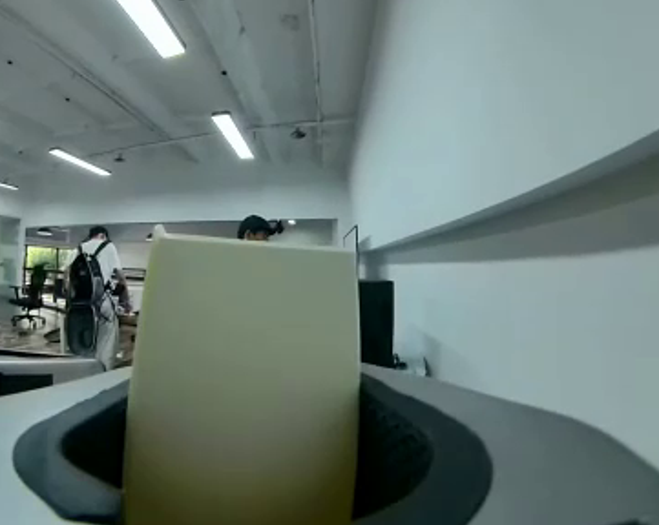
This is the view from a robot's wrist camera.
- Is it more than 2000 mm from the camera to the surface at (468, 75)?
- No
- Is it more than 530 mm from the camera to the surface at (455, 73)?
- Yes
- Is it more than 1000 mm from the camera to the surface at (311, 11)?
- Yes
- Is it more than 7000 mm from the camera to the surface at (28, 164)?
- No
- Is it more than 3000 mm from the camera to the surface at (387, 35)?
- No
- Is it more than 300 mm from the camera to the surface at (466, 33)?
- Yes
